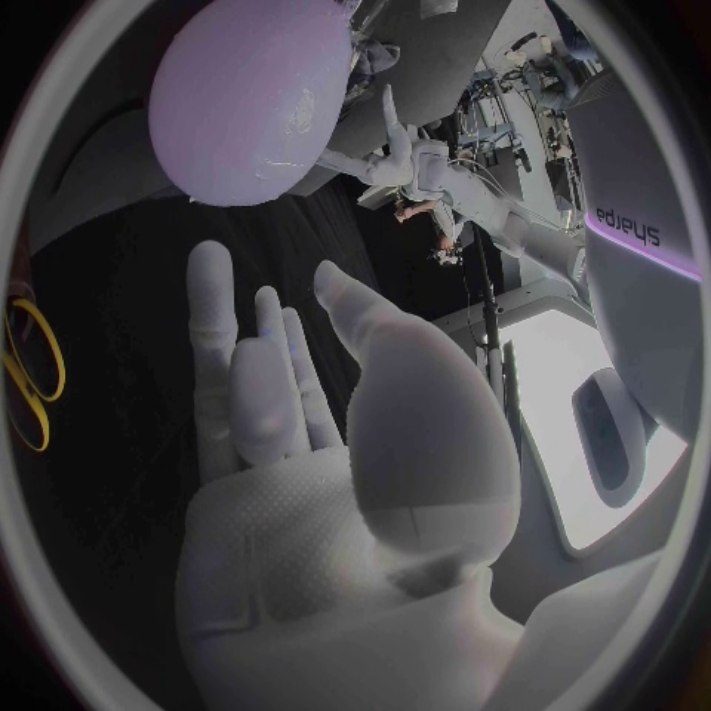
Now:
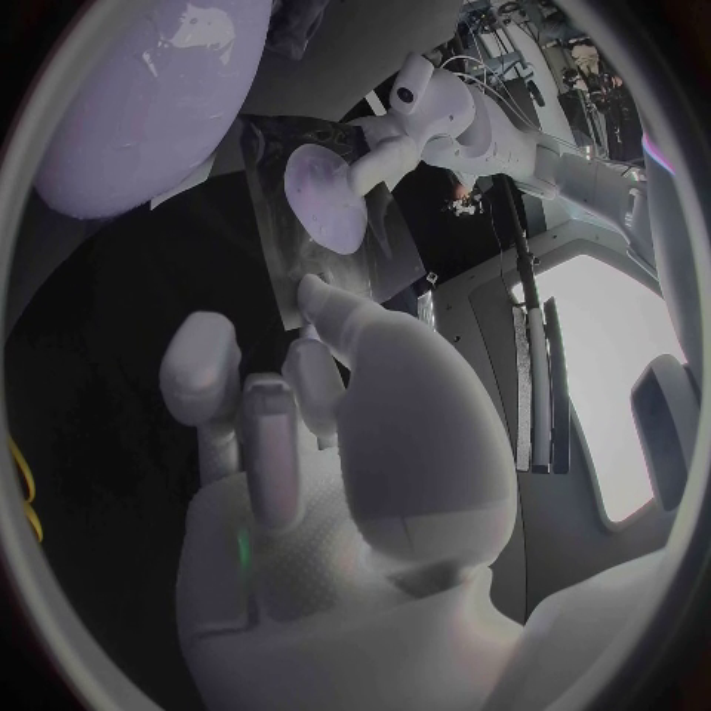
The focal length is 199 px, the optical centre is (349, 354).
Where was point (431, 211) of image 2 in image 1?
[418, 259]
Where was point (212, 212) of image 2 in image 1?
[222, 218]
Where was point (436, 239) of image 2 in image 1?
[417, 283]
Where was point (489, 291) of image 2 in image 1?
[459, 336]
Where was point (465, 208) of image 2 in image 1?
[449, 257]
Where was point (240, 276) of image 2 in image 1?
[240, 283]
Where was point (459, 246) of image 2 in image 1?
[439, 293]
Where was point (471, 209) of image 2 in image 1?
[454, 259]
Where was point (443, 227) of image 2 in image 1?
[425, 273]
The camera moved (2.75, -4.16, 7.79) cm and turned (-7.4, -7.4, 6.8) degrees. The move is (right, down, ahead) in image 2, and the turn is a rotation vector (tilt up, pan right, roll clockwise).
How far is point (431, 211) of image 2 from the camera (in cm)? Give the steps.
Same point in image 1: (418, 259)
Lens distortion: too large to triangulate
Depth ≈ 237.1 cm
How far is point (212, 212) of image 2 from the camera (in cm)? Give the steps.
Same point in image 1: (222, 218)
Lens distortion: too large to triangulate
Depth ≈ 59.5 cm
